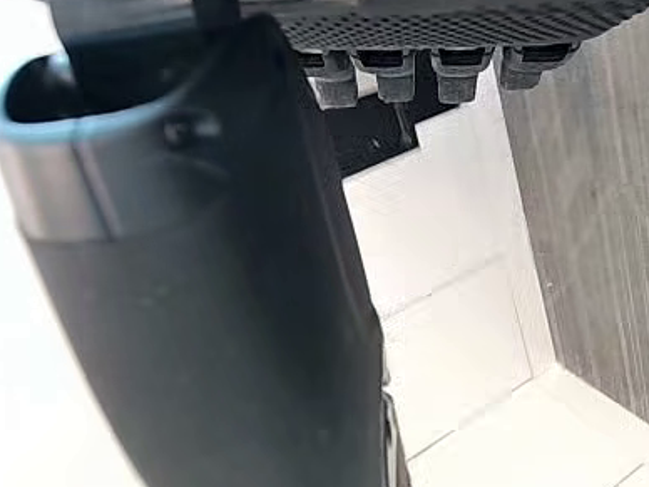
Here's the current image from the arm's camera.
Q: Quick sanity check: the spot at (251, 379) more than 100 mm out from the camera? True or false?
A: False.
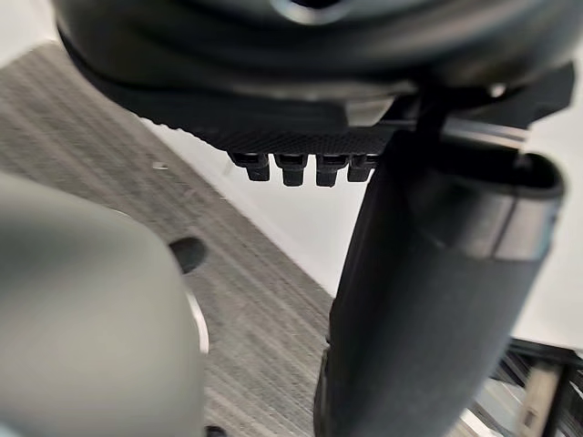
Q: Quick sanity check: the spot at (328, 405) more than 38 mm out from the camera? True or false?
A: True.
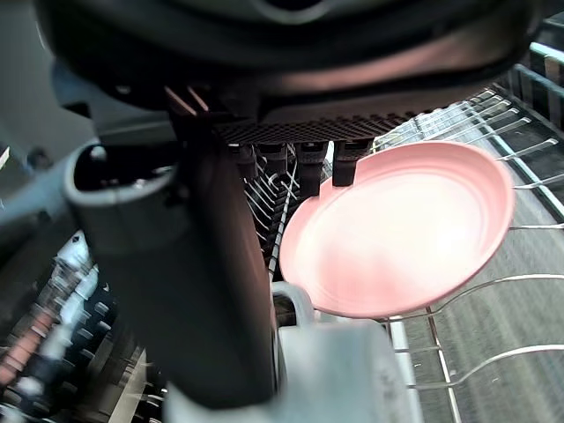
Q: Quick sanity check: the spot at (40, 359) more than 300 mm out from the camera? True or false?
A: False.
